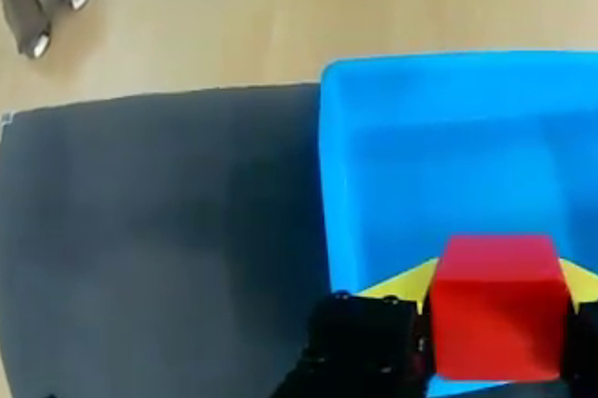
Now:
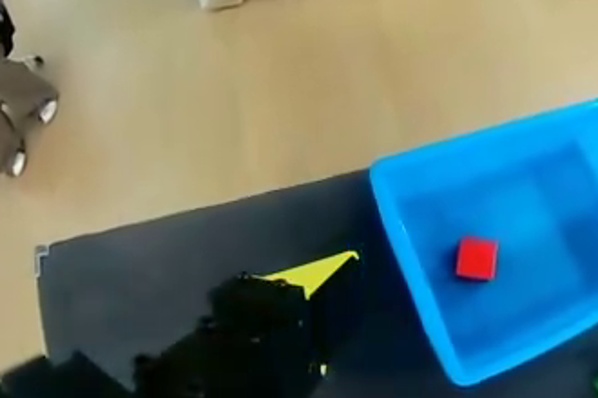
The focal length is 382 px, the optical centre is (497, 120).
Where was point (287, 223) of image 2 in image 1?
[232, 127]
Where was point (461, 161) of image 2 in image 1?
[454, 89]
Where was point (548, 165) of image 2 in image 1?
[572, 127]
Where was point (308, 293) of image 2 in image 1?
on the gripper
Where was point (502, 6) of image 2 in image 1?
out of view
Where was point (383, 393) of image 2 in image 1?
[286, 364]
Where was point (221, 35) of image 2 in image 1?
out of view
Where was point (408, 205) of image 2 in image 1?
[377, 135]
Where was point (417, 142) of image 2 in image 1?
hidden
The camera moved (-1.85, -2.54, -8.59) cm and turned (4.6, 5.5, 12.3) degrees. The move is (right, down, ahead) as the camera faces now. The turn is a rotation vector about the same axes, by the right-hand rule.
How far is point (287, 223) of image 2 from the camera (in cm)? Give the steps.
Same point in image 1: (232, 127)
Lens distortion: too large to triangulate
Depth ~ 28.8 cm
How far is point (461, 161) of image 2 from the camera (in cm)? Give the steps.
Same point in image 1: (454, 89)
Lens distortion: small
With the camera's turn undone = (454, 89) rotated by (-4.6, -5.5, -12.3) degrees = (414, 133)
Shift in x = 414 - 461 = -47 px
Pixels from centre = 414 - 497 = -83 px
Depth = (focal length * move right - pixels from centre * move ahead) / shift = (382 * (-1.85) - (-83) * (-8.59)) / (-47) = (-706.7 - 712.97) / (-47) = -1419.67 / (-47) = 30.2 cm
